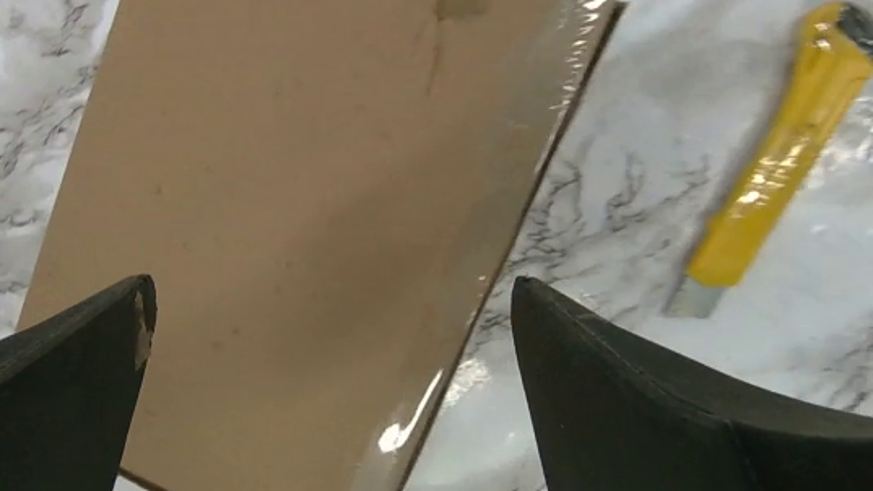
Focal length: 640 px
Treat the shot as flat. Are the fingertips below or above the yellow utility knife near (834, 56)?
below
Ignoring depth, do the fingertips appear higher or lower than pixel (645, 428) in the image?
higher
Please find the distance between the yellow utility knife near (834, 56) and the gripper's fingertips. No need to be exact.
0.24 m
